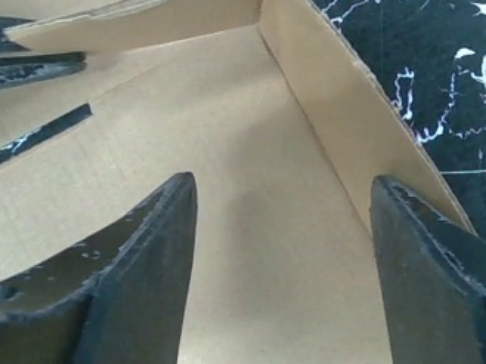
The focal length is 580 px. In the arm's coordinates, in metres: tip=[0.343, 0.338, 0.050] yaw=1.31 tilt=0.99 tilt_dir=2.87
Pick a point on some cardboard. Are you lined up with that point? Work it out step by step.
Cardboard: pixel (219, 76)
Spot straight below the gripper: (281, 185)
Offset right in the picture ≈ -0.020 m
Offset up in the picture ≈ 0.035 m
Picture right, in the arm's axes = (cos(yaw), sin(yaw)) = (cos(1.31), sin(1.31)) = (0.258, 0.966)
Picture up, in the arm's axes = (-sin(yaw), cos(yaw)) = (-0.966, 0.258)
Move = offset right · picture right + offset up · picture up = -0.020 · (0.258, 0.966) + 0.035 · (-0.966, 0.258) = (-0.039, -0.010) m
New position = tip + move = (0.343, 0.338) + (-0.039, -0.010) = (0.304, 0.328) m
Distance to move = √((-0.039)² + (-0.010)²) = 0.040 m
Lined up (within 0.02 m)? 0.040 ≥ 0.02, so no
